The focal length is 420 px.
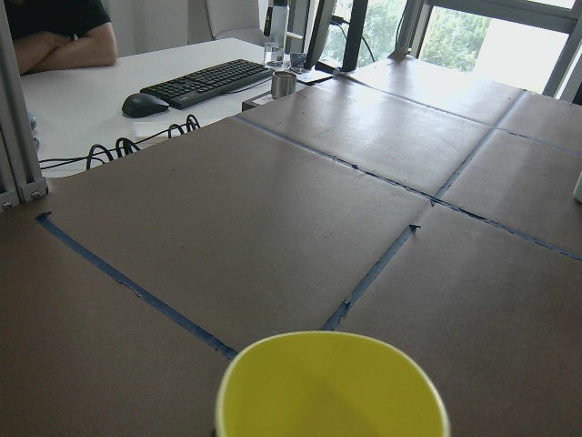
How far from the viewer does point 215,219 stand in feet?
1.72

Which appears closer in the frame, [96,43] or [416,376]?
[416,376]

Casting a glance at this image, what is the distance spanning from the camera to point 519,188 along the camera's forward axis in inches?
27.23

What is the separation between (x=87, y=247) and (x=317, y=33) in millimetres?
741

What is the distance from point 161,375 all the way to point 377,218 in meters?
0.34

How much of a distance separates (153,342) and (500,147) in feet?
2.44

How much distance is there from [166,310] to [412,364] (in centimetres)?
26.4

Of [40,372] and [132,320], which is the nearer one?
[40,372]

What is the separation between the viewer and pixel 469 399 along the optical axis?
0.36m

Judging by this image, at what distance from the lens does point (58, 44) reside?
112.8 cm

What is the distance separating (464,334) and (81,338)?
35.5cm

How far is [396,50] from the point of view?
1.29 metres

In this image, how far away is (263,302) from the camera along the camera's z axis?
0.42m

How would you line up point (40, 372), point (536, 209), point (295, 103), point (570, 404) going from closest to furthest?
point (40, 372), point (570, 404), point (536, 209), point (295, 103)

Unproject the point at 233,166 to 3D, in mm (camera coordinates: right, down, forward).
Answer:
(-88, -83, 642)

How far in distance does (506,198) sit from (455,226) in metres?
0.14

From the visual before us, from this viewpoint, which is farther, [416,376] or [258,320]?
[258,320]

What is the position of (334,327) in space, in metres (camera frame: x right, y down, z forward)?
(0.041, 0.102, 0.406)

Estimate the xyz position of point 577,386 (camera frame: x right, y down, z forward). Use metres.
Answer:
(0.260, 0.150, 0.381)

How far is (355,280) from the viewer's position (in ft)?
1.52

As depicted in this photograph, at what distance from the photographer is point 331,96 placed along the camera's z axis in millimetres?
956

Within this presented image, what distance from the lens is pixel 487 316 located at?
441 millimetres

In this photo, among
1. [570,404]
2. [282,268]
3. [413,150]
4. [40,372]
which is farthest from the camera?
[413,150]
